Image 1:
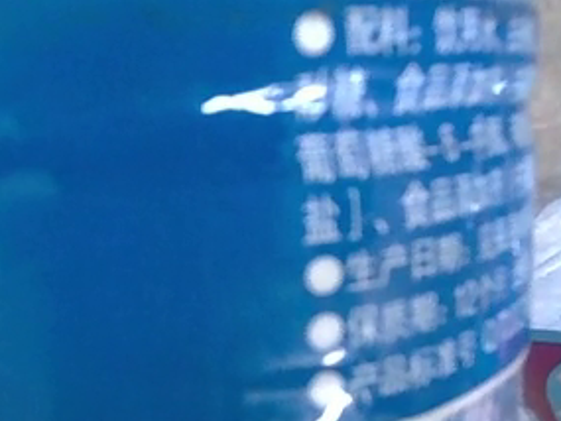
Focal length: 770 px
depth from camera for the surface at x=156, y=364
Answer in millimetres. 37 mm
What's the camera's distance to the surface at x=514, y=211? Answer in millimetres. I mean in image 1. 55 mm
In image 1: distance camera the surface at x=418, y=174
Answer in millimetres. 45 mm
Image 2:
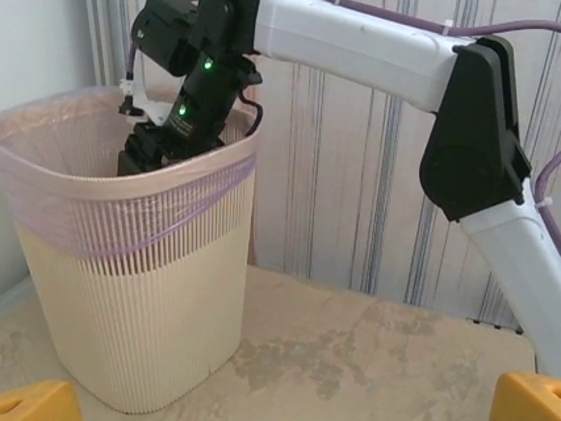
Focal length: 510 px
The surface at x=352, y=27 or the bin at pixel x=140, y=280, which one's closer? The surface at x=352, y=27
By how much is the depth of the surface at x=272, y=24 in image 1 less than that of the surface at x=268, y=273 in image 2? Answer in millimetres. 795 mm
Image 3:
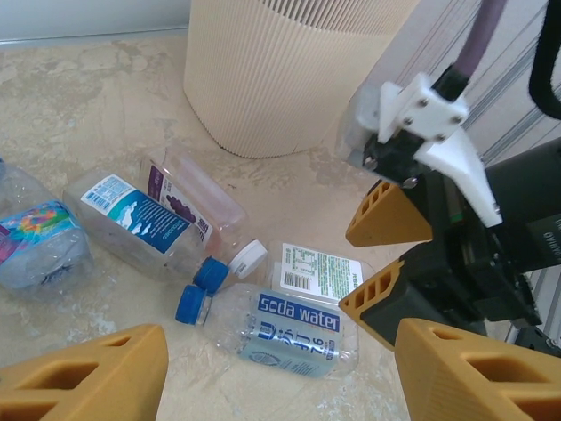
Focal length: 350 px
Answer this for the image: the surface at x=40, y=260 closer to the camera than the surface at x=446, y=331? Nope
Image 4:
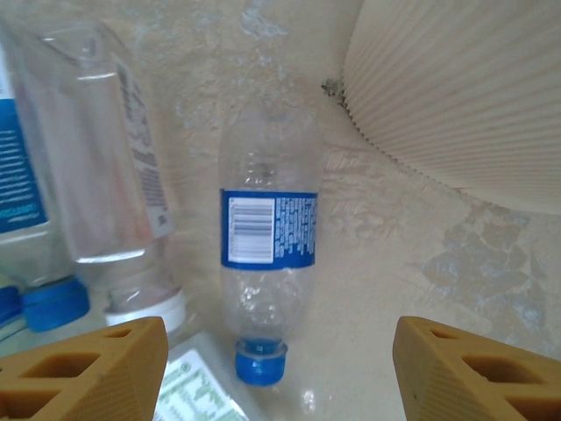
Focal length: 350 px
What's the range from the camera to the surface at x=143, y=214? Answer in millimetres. 171 mm
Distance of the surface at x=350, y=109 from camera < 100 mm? Nope
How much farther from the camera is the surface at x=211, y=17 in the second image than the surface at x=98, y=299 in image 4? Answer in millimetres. 216 mm
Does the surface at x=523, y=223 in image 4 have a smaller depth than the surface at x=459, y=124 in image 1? Nope
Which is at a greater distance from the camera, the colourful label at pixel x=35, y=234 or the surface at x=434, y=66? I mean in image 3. The surface at x=434, y=66
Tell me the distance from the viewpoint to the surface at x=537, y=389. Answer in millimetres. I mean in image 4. 59 mm
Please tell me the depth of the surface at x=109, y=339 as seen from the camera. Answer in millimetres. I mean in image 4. 77 mm
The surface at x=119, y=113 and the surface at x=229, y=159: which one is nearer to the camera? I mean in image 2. The surface at x=229, y=159
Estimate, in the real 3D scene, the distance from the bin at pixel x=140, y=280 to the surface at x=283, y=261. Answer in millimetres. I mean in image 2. 452 mm
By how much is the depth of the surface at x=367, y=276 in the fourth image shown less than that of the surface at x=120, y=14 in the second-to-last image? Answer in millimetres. 378 mm
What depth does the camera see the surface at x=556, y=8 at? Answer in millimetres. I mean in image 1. 109 mm
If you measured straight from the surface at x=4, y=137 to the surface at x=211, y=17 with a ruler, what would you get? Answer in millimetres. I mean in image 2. 274 mm
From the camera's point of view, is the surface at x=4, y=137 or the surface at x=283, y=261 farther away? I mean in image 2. The surface at x=283, y=261
